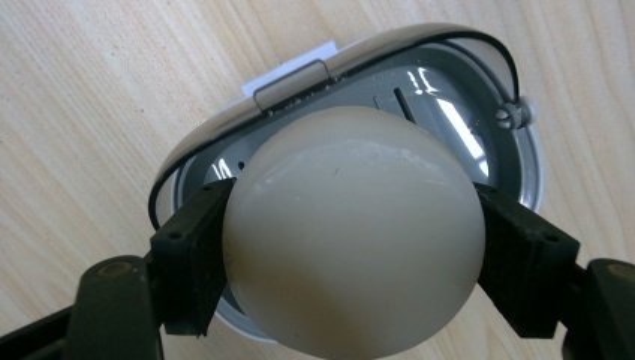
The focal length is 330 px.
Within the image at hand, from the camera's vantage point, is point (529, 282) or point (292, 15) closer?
point (529, 282)

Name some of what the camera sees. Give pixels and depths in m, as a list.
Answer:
- holder (450, 96): 0.125 m
- pale egg (352, 231): 0.072 m

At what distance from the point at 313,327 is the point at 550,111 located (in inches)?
5.94

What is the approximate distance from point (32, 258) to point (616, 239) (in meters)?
0.310

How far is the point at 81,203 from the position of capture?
0.160m

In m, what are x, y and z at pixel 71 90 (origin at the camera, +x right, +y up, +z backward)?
(-0.110, 0.040, -0.145)

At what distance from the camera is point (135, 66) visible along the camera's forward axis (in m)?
0.143

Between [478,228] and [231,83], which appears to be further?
[231,83]

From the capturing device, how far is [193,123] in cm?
15.0

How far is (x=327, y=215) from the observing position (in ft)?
0.234

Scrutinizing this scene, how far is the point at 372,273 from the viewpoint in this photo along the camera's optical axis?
2.95 inches

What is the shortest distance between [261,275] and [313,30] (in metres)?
0.108

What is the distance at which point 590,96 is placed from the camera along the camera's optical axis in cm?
15.3

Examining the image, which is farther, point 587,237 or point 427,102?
point 587,237

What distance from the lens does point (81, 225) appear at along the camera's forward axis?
16.3 cm

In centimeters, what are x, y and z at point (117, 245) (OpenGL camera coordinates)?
(-10.3, -3.4, -16.7)

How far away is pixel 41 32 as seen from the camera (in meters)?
0.138

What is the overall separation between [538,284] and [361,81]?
0.275 feet
